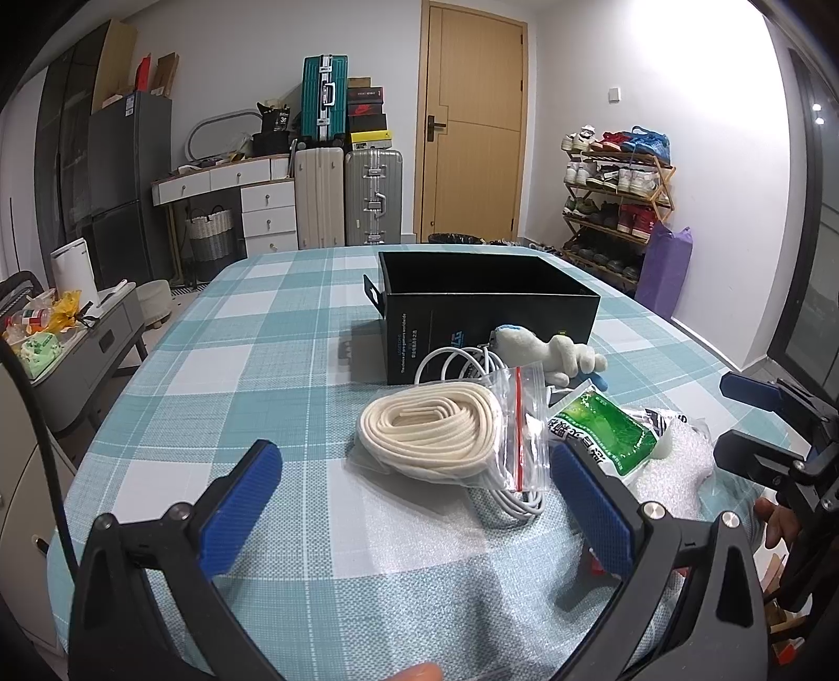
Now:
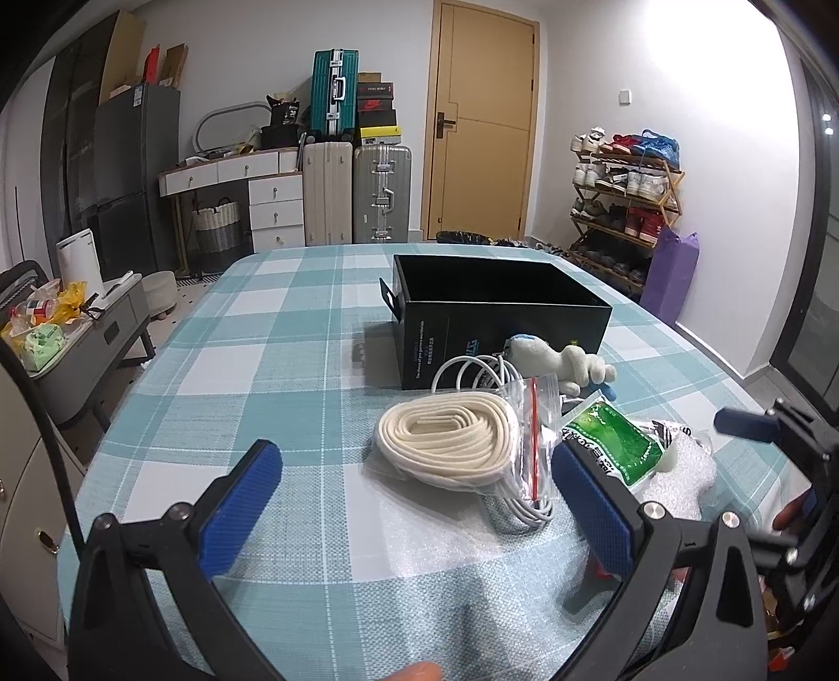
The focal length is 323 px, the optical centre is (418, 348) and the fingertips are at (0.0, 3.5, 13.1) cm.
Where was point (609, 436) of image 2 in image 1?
[600, 425]
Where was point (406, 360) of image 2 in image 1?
[390, 354]
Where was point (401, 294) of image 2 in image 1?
[384, 289]
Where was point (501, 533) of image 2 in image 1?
[489, 527]
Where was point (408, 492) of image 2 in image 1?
[391, 486]
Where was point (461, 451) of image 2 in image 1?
[443, 442]
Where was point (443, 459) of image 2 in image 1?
[425, 450]
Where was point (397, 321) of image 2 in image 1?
[382, 317]
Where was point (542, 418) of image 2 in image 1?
[527, 407]
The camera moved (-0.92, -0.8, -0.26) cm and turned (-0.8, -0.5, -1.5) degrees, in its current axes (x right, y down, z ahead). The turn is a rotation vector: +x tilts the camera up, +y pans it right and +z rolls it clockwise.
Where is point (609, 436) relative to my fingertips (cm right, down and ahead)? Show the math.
In image 1: (600, 425)
Lens distortion: too large to triangulate
Depth by eye ≈ 17.3 cm
Right of the camera ≈ 12.1 cm
Down from the camera ≈ 5.5 cm
Offset = (right, down, depth) − fingertips = (12.1, 5.5, 17.3) − (0.0, 3.5, 13.1) = (12.1, 2.0, 4.2) cm
Between the fingers? no
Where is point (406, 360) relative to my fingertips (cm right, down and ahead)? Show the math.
In image 1: (390, 354)
Lens distortion: small
Corrected for the turn = (390, 354) rotated by (0.8, 0.5, 1.5) degrees = (393, 349)
Disparity in x = 393 − 406 = -13 px
Pixels from centre = 393 − 418 = -25 px
Depth = (focal length × move right − pixels from centre × move ahead) / disparity = (323 × (-0.92) − (-25) × (-0.26)) / (-13) = (-297.16 − 6.5) / (-13) = -303.66 / (-13) = 23.4 cm
Right of the camera = (x − centre x) × depth / focal length = (406 − 418) × 23.4 / 323 = -0.9 cm
Down from the camera = (y − centre y) × depth / focal length = (360 − 348) × 23.4 / 323 = 0.9 cm
Offset = (right, down, depth) − fingertips = (-0.9, 0.9, 23.4) − (0.0, 3.5, 13.1) = (-0.9, -2.6, 10.3) cm
Between the fingers? no
